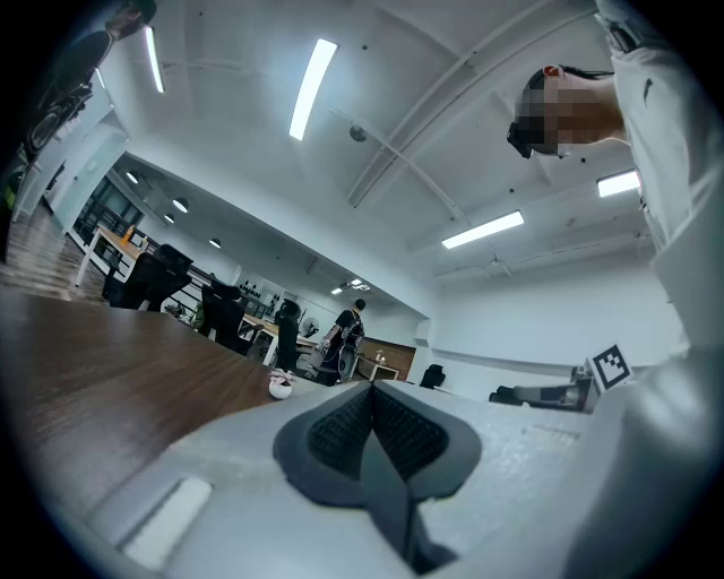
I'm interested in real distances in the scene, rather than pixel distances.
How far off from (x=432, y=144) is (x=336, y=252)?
2.159m

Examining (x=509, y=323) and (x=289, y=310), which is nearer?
(x=289, y=310)

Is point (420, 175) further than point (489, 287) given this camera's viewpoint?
No

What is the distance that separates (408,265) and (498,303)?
6.330ft

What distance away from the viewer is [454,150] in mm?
1599

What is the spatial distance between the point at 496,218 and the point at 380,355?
169.63 inches

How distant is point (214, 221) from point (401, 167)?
5109 millimetres

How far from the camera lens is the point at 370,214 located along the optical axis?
128.47 inches

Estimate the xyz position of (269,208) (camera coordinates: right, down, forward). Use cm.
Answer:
(-156.8, -138.1, 244.4)

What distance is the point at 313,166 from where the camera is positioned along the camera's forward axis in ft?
8.510

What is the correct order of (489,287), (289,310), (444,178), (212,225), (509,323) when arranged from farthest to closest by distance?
1. (212,225)
2. (489,287)
3. (509,323)
4. (444,178)
5. (289,310)

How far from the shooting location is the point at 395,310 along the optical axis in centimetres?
506.8

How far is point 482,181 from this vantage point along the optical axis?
177.1cm

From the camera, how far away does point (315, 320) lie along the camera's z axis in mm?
4405

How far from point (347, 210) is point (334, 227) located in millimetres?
480

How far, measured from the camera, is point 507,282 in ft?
8.641

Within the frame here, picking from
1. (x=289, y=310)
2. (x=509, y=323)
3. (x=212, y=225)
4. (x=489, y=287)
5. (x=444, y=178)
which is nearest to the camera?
(x=289, y=310)

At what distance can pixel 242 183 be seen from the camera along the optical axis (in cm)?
224.8

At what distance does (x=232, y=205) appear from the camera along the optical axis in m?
2.189

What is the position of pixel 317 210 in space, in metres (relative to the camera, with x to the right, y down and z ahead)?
(-0.837, -1.439, 2.796)

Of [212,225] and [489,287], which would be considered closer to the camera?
[489,287]

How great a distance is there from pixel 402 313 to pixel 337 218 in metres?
3.118

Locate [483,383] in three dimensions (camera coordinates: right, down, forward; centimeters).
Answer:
(202.7, 157.4, 234.1)
